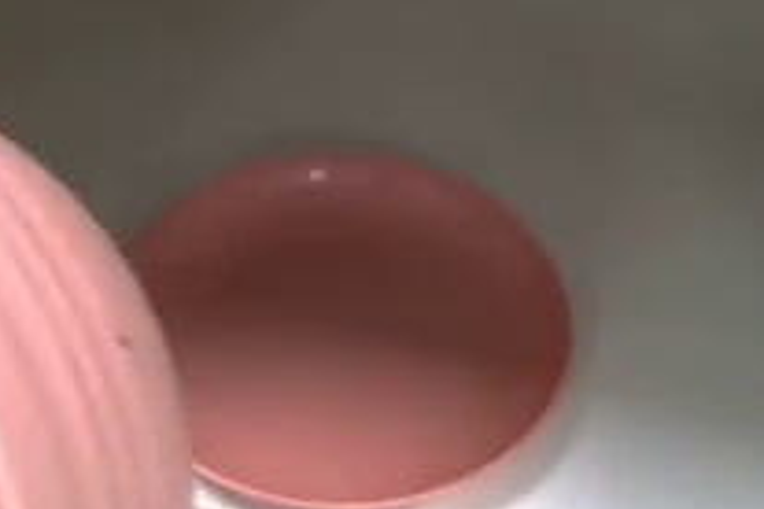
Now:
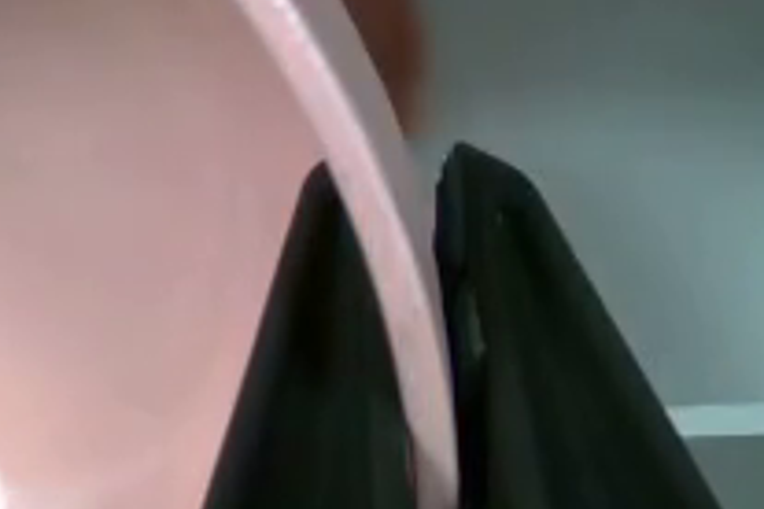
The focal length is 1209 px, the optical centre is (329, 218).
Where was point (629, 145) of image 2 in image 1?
[704, 445]
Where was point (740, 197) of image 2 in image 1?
out of view
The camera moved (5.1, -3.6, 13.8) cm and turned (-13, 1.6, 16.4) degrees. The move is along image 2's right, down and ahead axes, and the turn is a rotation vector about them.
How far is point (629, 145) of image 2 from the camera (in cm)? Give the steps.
In image 1: (704, 445)
Lens distortion: small
With the camera's turn undone = (704, 445) rotated by (13, -1.6, -16.4) degrees = (674, 63)
Parallax in y = 63 - 145 = -82 px
Pixels from centre = 63 - 218 = -155 px
Depth = (focal length × move down - pixels from centre × move ahead) / parallax = (1209 × (-3.6) - (-155) × 13.8) / (-82) = (-4352.4 - (-2139)) / (-82) = -2213.4 / (-82) = 27.0 cm
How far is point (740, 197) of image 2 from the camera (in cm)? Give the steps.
In image 1: out of view, so can't triangulate
Depth by eye ≈ 25.9 cm
